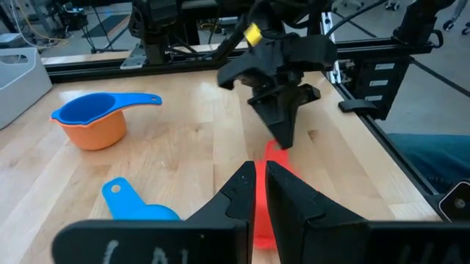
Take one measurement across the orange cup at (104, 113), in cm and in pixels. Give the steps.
True size: about 11.5 cm
Edges: (68, 137), (139, 92)
Apparent size = sqrt((139 - 68)^2 + (137 - 92)^2) = 84 px
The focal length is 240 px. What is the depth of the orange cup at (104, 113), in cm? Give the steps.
Distance from the camera = focal length * true size / apparent size = 240 * 11.5 / 84 = 32.9 cm
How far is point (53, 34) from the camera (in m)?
3.63
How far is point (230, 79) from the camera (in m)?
0.27
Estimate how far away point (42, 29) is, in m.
3.57
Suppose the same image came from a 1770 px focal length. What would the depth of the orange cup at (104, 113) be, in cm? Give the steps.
Distance from the camera = focal length * true size / apparent size = 1770 * 11.5 / 84 = 242.3 cm
